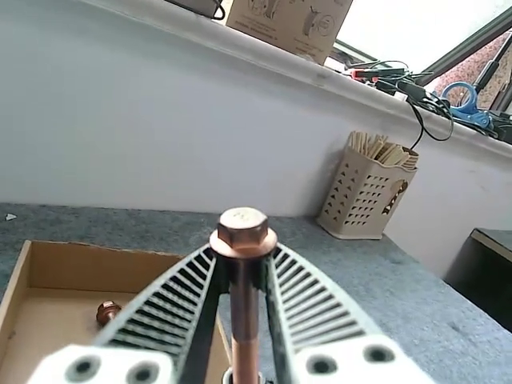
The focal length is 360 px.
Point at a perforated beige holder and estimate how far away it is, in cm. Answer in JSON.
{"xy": [366, 191], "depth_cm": 64.7}
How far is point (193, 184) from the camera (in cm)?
54.2
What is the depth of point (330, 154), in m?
0.658
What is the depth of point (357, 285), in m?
0.542
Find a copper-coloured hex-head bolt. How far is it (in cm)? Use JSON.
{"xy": [109, 310], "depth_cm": 30.9}
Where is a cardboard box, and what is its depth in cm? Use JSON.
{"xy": [61, 280], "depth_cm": 32.9}
